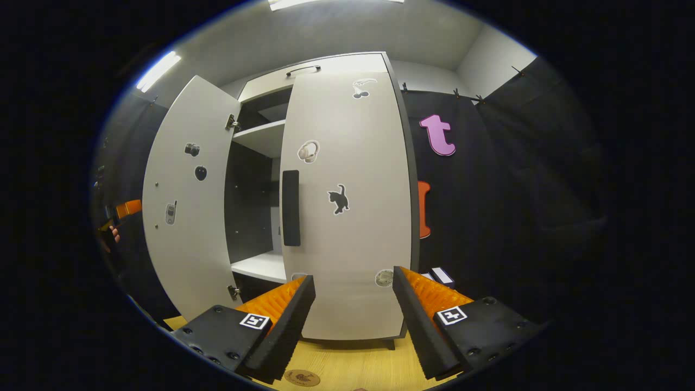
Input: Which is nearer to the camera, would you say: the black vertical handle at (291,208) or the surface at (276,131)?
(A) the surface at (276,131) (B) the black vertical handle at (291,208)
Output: B
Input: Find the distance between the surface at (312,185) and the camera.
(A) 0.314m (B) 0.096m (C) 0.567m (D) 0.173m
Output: A
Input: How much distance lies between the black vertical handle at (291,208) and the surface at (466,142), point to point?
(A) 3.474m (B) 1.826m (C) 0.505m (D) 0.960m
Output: D
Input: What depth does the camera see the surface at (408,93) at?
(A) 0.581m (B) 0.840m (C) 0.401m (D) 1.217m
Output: B
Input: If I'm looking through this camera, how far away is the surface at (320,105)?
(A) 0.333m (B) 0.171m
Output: A
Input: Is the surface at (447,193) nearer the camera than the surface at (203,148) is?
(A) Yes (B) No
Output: B
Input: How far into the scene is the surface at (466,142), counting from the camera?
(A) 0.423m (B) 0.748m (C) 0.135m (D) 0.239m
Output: B
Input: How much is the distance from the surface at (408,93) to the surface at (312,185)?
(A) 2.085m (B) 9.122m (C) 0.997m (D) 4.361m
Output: C
